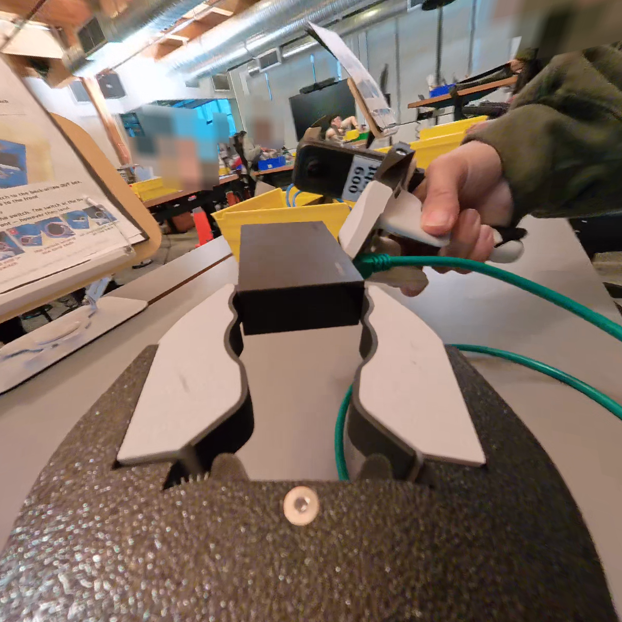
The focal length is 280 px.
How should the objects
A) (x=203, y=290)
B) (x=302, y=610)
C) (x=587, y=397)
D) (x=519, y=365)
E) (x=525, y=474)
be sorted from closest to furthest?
(x=302, y=610), (x=525, y=474), (x=587, y=397), (x=519, y=365), (x=203, y=290)

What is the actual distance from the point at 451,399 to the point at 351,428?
1.06 inches

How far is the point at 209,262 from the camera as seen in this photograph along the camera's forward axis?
61.4 centimetres

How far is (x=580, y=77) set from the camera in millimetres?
203

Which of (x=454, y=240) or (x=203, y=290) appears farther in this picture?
(x=203, y=290)

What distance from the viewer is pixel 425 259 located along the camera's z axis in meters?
0.16

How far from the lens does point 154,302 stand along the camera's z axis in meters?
0.50

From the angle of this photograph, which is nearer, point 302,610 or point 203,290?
point 302,610

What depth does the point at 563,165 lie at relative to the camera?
0.22m

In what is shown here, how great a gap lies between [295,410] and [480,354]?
6.36 inches

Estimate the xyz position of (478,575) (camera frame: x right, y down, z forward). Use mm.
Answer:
(24, 39, 42)

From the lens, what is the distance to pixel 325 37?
1.03 m

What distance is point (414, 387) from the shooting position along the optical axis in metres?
0.08

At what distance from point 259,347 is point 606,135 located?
0.33m

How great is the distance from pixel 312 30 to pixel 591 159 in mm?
1184

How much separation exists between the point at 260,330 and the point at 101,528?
0.262ft

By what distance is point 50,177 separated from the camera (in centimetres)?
36.4

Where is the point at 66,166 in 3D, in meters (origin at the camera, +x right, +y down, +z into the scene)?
(-0.339, -0.199, 0.381)

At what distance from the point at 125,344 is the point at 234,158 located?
4239 mm

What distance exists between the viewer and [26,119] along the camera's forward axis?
365 mm

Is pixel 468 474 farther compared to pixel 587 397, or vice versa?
pixel 587 397

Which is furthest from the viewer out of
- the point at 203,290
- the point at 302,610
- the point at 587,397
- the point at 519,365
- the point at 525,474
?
the point at 203,290

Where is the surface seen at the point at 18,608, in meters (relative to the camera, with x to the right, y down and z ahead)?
(-0.043, 0.043, 0.040)
